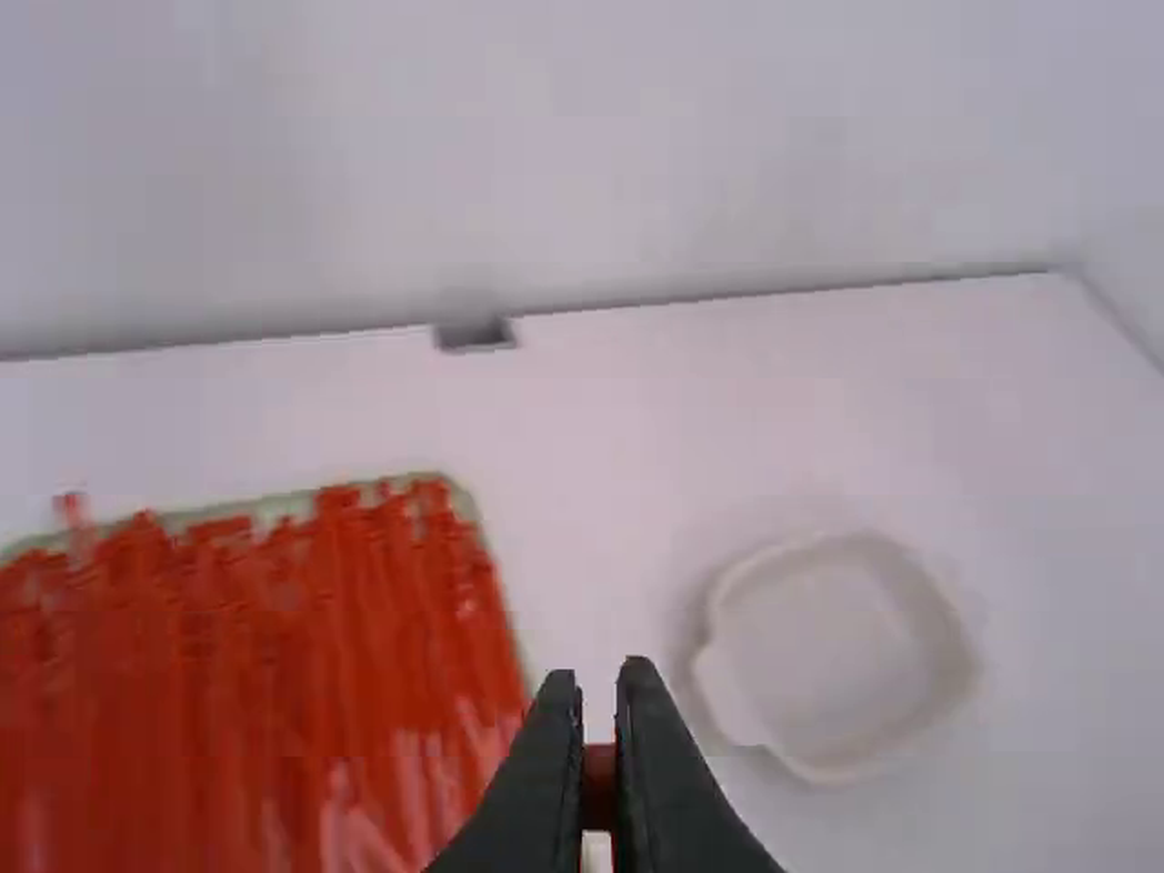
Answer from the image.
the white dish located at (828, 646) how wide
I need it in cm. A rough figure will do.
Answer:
The real width of the white dish located at (828, 646) is roughly 15 cm.
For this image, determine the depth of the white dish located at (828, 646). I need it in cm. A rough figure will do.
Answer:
The white dish located at (828, 646) has a depth from the camera of 49 cm.
